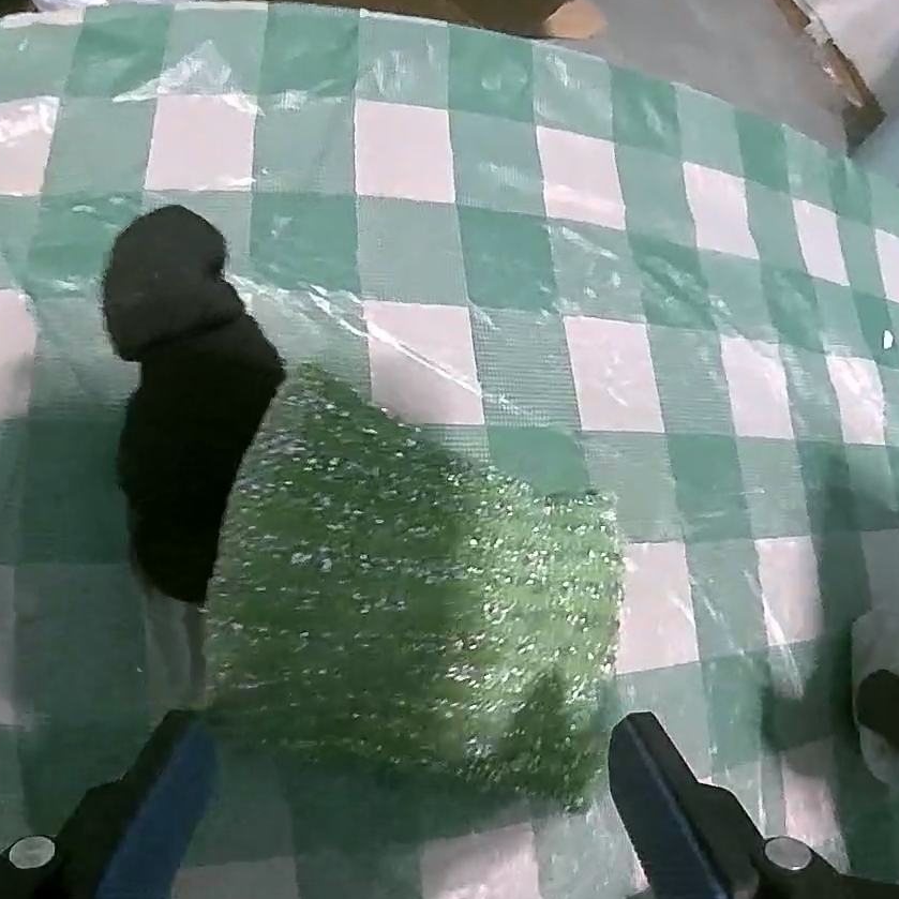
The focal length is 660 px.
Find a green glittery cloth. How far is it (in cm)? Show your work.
Location: (402, 609)
Edge pixels: (390, 765), (447, 448)
Size in pixels = √((447 - 390)² + (765 - 448)²) = 322 px
True size ≈ 6.6 cm
Distance = focal length × true size / size in pixels = 660 × 6.6 / 322 = 13.5 cm
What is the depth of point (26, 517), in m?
0.129
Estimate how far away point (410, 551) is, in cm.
12.3
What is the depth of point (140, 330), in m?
0.097
